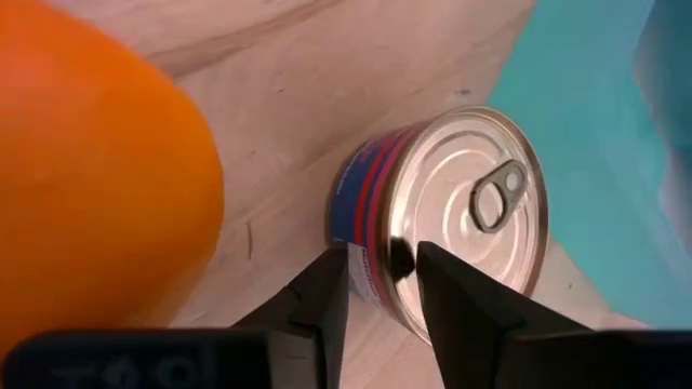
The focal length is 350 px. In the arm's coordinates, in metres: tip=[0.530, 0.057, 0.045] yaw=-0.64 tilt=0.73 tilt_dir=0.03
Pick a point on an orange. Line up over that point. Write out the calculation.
Orange: pixel (97, 162)
Going straight down, the gripper lands at: (382, 256)
Gap right in the picture ≈ -0.073 m
Gap up in the picture ≈ 0.026 m
Picture right, in the arm's axes = (cos(yaw), sin(yaw)) = (cos(-0.64), sin(-0.64)) = (0.802, -0.597)
Picture up, in the arm's axes = (-sin(yaw), cos(yaw)) = (0.597, 0.802)
Move = gap right × picture right + gap up × picture up = -0.073 × (0.802, -0.597) + 0.026 × (0.597, 0.802) = (-0.043, 0.064) m
New position = tip + move = (0.530, 0.057) + (-0.043, 0.064) = (0.487, 0.121) m
Length of the move = √((-0.043)² + 0.064²) = 0.077 m
Lined up already (within 0.02 m)? 0.077 ≥ 0.02, so no
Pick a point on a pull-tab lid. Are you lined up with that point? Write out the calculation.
Pull-tab lid: pixel (454, 220)
Going straight down, the gripper lands at: (382, 256)
Gap right in the picture ≈ 0.027 m
Gap up in the picture ≈ 0.011 m
Picture right, in the arm's axes = (cos(yaw), sin(yaw)) = (cos(-0.64), sin(-0.64)) = (0.802, -0.597)
Picture up, in the arm's axes = (-sin(yaw), cos(yaw)) = (0.597, 0.802)
Move = gap right × picture right + gap up × picture up = 0.027 × (0.802, -0.597) + 0.011 × (0.597, 0.802) = (0.028, -0.007) m
New position = tip + move = (0.530, 0.057) + (0.028, -0.007) = (0.558, 0.050) m
Length of the move = √(0.028² + (-0.007)²) = 0.029 m
Lined up (within 0.02 m)? 0.029 ≥ 0.02, so no
